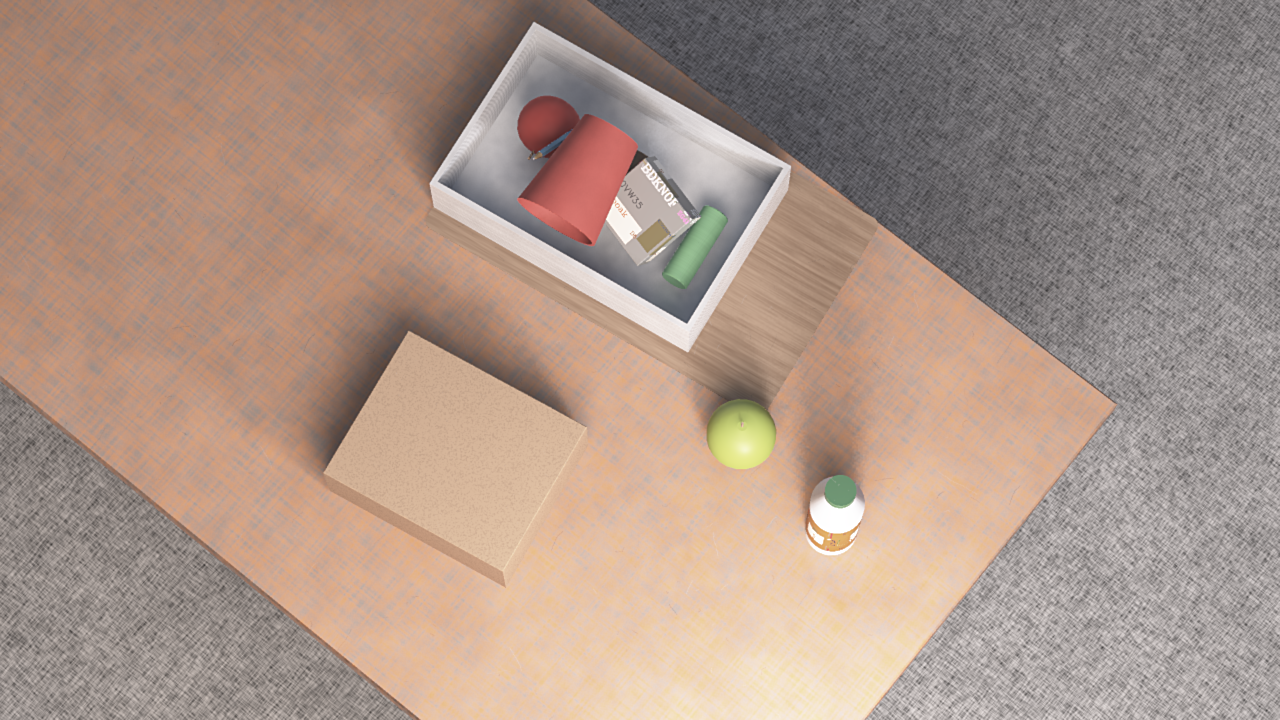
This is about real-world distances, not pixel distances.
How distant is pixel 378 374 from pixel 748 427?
38.1 cm

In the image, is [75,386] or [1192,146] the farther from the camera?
[1192,146]

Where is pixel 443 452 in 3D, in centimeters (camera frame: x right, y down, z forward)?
(-19.1, 9.0, 331.0)

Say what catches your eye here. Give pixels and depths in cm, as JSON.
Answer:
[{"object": "box", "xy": [456, 458], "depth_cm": 330.8}, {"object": "bottle", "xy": [834, 515], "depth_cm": 323.3}]

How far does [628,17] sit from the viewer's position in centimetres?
416.0

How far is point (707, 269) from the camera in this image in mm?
3436

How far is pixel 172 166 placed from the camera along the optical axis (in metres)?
3.470

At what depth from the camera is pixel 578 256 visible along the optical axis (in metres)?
3.440

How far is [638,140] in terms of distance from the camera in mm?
3473

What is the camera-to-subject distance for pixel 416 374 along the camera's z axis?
3.331 metres

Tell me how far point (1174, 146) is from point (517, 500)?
1.188m

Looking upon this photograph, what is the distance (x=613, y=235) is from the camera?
344.6 centimetres

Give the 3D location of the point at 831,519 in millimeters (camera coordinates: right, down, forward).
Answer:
(182, 152, 3239)

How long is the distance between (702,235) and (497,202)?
0.214m

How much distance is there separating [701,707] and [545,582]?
0.197 metres

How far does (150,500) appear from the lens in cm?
337.7
